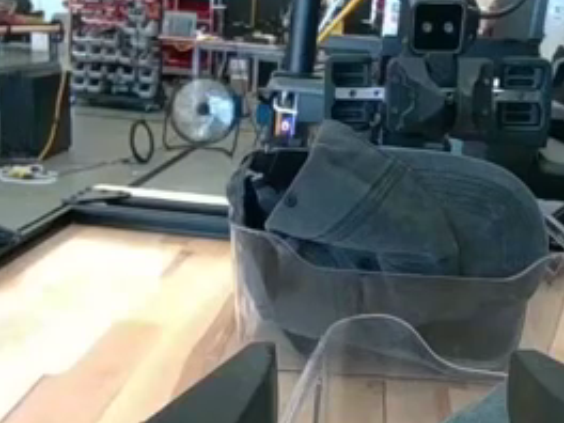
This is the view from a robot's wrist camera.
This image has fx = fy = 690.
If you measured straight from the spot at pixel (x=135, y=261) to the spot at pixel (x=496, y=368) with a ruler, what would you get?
13.2 inches.
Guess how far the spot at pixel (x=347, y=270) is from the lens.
17.6 inches.
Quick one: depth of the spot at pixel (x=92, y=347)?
19.1 inches.
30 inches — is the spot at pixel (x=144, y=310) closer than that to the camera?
Yep.
